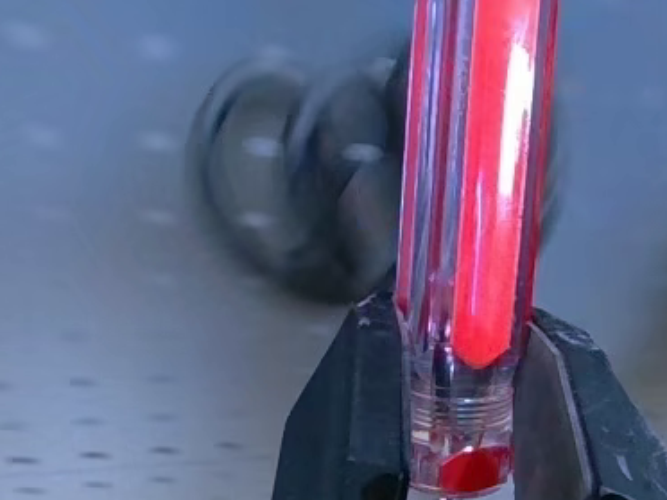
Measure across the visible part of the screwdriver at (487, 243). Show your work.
Actual span ≈ 2.2 cm
Opposite edges: (400, 237), (536, 247)
Span in the image = sqrt((536 - 400)^2 + (247 - 237)^2) = 136 px
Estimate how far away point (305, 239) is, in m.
0.161
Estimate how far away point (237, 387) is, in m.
0.244
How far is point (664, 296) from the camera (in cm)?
26.7
